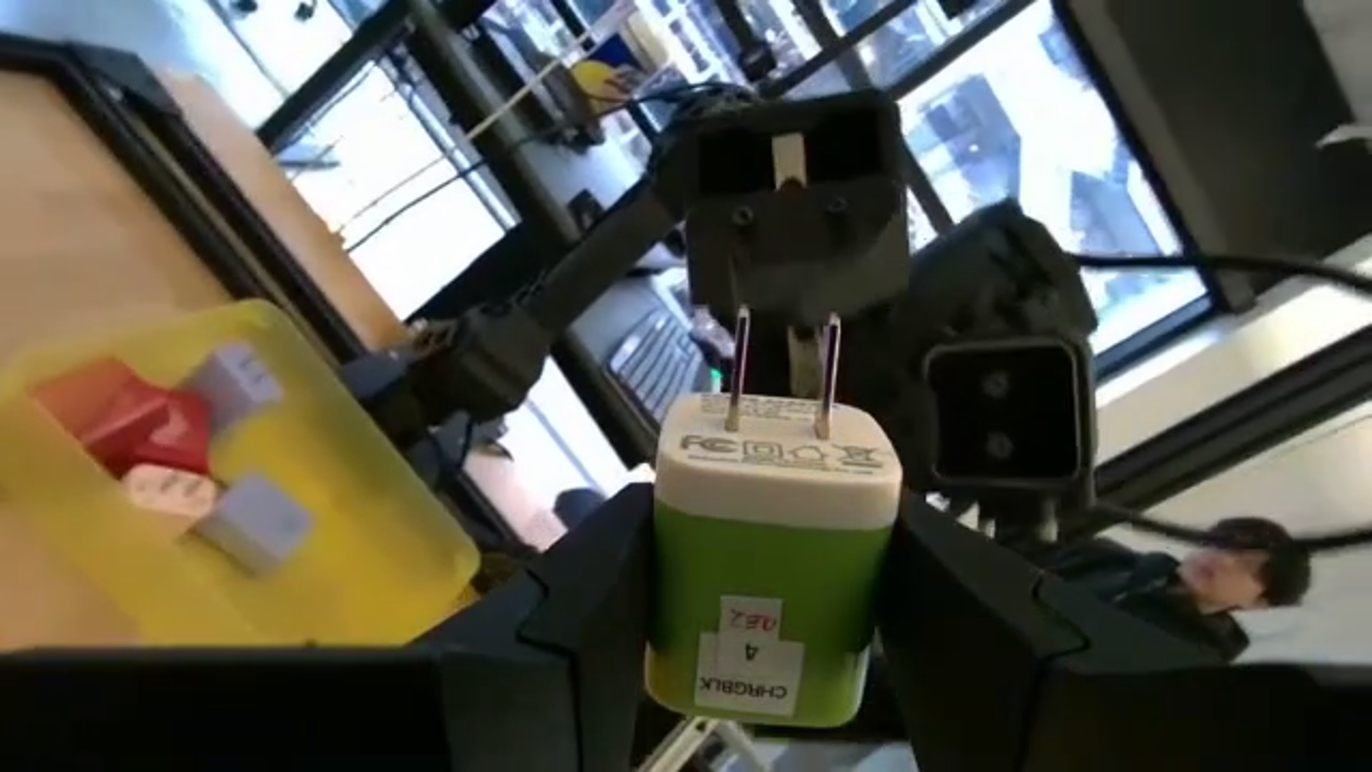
Which side of the block at 254,526, left or right from the camera's view, is farther from the green-and-white plug-in charger for a hand to reach in? Answer in JSON. -> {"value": "left"}
After img = np.flipud(img), which side of the green-and-white plug-in charger is the block at 254,526 on, right or left? Answer in JSON. -> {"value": "left"}
With a depth crop keeping only points farther than some threshold, which of the green-and-white plug-in charger or the block at 254,526 could be kept while the other is removed? Answer in JSON. -> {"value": "the block"}
